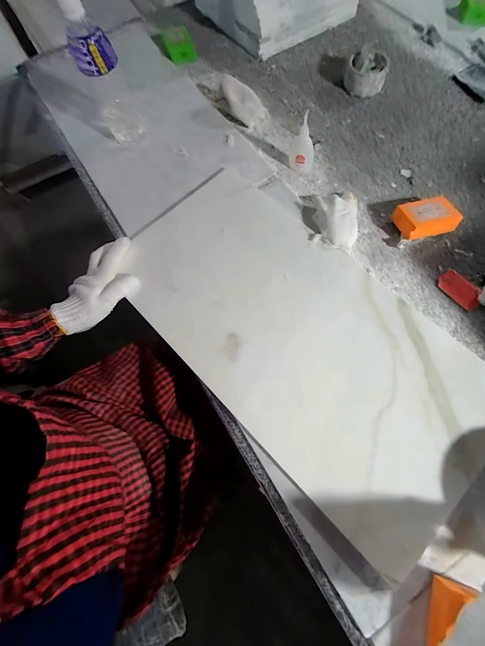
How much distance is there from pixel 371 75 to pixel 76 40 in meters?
0.534

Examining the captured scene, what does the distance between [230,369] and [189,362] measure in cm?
6.2

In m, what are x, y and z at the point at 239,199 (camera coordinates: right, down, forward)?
(-0.003, -0.224, 0.498)

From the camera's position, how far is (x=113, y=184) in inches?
22.69

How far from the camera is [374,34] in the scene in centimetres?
64.0

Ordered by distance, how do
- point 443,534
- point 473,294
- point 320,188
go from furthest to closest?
point 320,188
point 473,294
point 443,534

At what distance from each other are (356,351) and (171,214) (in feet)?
1.304

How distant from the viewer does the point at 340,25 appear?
2.203ft

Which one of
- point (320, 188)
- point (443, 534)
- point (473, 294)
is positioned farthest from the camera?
point (320, 188)

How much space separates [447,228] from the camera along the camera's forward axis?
1.471 ft

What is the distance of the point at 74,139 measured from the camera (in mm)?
636

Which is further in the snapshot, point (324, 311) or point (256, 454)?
point (324, 311)

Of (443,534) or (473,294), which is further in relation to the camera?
(473,294)

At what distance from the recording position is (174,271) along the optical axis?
0.461 meters

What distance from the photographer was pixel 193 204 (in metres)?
0.505

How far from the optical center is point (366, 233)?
479 millimetres

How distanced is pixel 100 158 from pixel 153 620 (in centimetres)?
86.8

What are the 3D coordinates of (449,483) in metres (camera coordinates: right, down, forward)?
(0.258, 0.200, 0.325)

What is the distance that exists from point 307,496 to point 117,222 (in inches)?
21.68

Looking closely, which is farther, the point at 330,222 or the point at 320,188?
the point at 320,188

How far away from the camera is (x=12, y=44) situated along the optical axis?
1.320 meters

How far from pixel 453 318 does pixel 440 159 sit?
1.096 ft

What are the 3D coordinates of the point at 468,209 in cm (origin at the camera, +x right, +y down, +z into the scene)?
(41.6, -20.9, 47.7)
